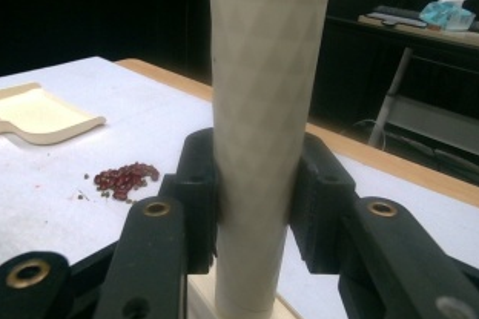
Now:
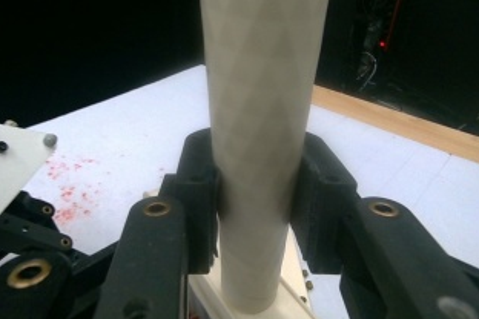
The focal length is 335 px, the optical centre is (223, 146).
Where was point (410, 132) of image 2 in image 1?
hidden
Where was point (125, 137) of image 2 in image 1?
[17, 97]
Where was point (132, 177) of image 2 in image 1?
[17, 119]
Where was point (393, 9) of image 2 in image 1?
hidden
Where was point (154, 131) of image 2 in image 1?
[42, 94]
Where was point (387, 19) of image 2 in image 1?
hidden
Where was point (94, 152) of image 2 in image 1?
out of view
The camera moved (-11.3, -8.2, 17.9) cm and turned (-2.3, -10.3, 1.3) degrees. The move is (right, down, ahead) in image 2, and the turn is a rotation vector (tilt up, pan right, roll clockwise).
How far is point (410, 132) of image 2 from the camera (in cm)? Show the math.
Match in image 1: hidden, so can't triangulate
Depth ≈ 42.1 cm
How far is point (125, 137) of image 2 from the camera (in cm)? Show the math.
Match in image 1: (17, 97)
Lens distortion: small
Corrected for the turn = (17, 97) rotated by (2.3, 10.3, -1.3) degrees = (90, 92)
Parallax in y = 92 - 137 = -45 px
Pixels from centre = 92 - 146 = -54 px
Depth = (focal length * move down - pixels from centre * move ahead) / parallax = (335 * (-8.2) - (-54) * 17.9) / (-45) = (-2747 - (-966.6)) / (-45) = -1780.4 / (-45) = 39.6 cm
